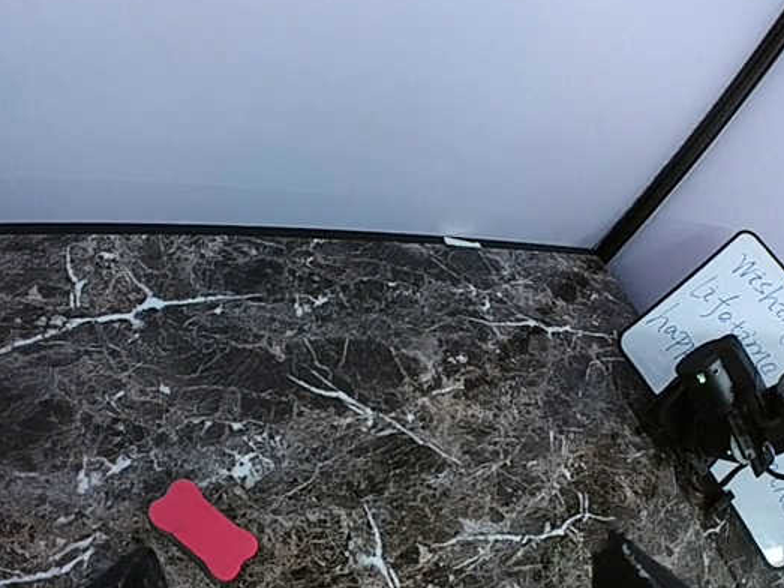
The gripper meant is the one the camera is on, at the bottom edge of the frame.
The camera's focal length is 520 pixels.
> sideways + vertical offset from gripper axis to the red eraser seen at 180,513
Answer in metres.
In the gripper frame, pointing the fingers straight at the red eraser seen at 180,513 calls for a shift of 0.124 m to the left and 0.154 m down.
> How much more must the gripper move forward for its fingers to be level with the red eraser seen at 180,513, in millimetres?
153 mm in the pointing direction.
